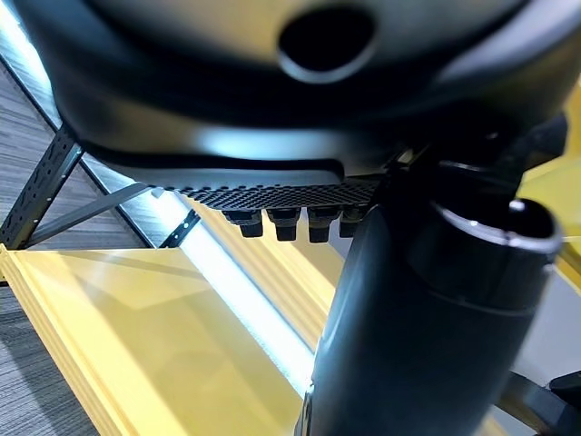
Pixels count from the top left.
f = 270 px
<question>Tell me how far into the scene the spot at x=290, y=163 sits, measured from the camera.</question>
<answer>approx. 70 mm</answer>
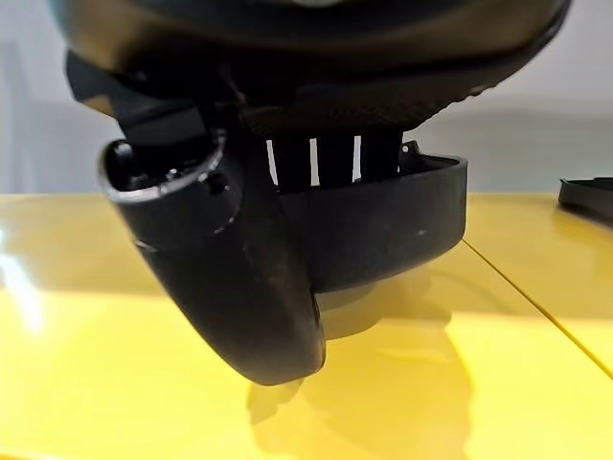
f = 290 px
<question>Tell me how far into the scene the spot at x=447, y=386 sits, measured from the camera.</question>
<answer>approx. 127 mm</answer>
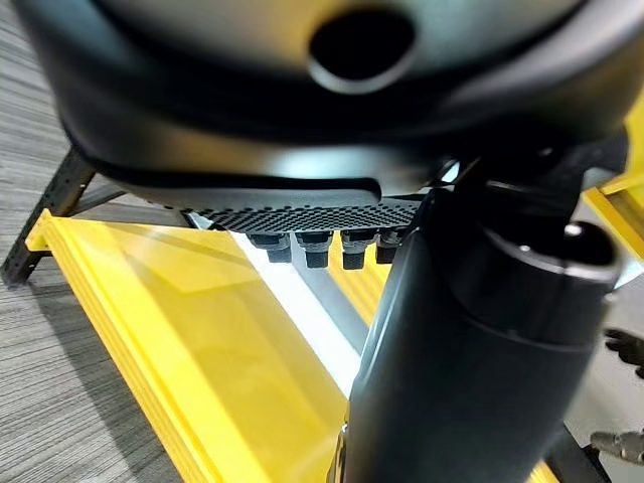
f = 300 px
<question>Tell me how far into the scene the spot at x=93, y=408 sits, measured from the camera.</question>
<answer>approx. 503 mm</answer>
